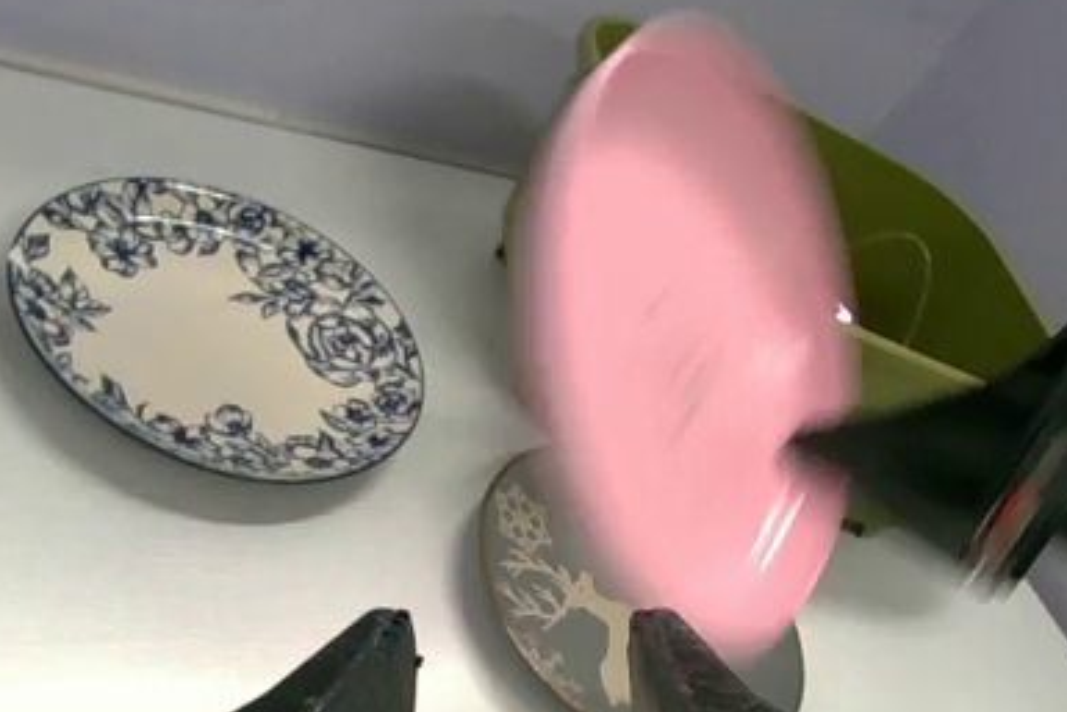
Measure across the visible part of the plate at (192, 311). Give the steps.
Real size ≈ 21.3 cm
Edge pixels: (20, 231), (414, 428)
Apparent size = sqrt((414 - 20)^2 + (428 - 231)^2) = 441 px
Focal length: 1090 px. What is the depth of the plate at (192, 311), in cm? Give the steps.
Distance from the camera = focal length * real size / apparent size = 1090 * 21.3 / 441 = 52.6 cm
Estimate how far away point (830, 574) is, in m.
0.739
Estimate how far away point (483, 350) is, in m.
0.693
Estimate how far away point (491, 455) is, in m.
0.633
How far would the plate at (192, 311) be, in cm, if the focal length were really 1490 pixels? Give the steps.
Distance from the camera = focal length * real size / apparent size = 1490 * 21.3 / 441 = 72.0 cm
